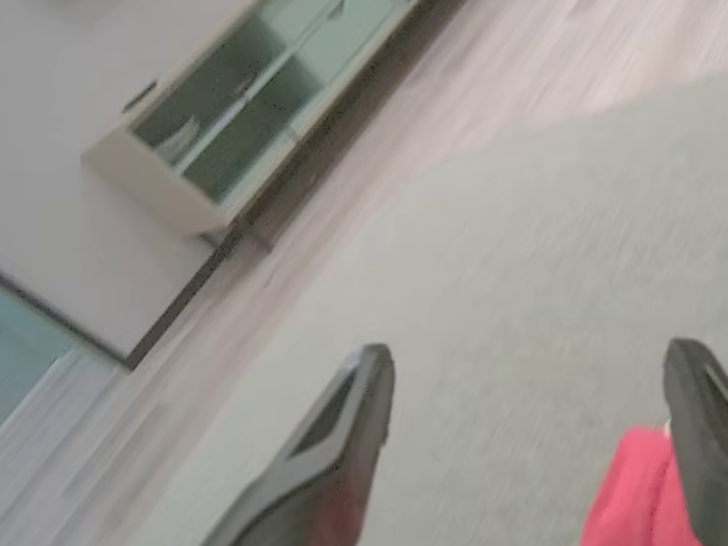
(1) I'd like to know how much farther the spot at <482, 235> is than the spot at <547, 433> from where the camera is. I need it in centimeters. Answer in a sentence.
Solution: The front-to-back separation from the spot at <547, 433> back to the spot at <482, 235> is 15.7 cm.
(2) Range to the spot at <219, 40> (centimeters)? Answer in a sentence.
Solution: The camera is separated from the spot at <219, 40> by 208.9 cm.
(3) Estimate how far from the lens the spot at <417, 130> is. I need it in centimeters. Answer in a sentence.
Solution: From where the picture was taken, the spot at <417, 130> is about 194.2 cm away.
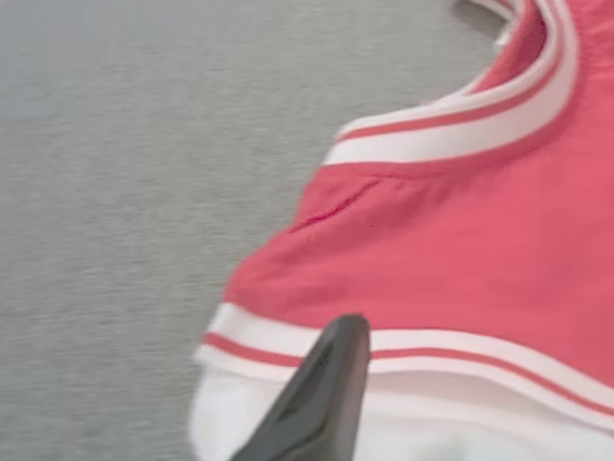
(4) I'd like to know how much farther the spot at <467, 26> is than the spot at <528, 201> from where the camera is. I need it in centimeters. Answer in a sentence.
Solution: The front-to-back separation from the spot at <528, 201> back to the spot at <467, 26> is 8.9 cm.
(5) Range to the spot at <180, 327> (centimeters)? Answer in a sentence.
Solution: The camera is separated from the spot at <180, 327> by 19.6 cm.
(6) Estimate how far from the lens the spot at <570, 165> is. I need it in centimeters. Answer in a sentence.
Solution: From where the picture was taken, the spot at <570, 165> is about 19.3 cm away.
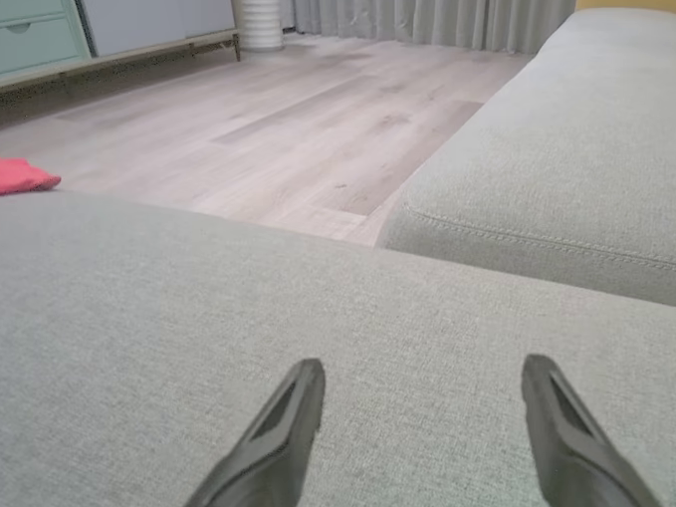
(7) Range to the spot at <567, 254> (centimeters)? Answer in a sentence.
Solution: The camera is separated from the spot at <567, 254> by 41.2 cm.
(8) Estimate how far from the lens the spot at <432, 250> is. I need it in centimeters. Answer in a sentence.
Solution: From where the picture was taken, the spot at <432, 250> is about 46.6 cm away.
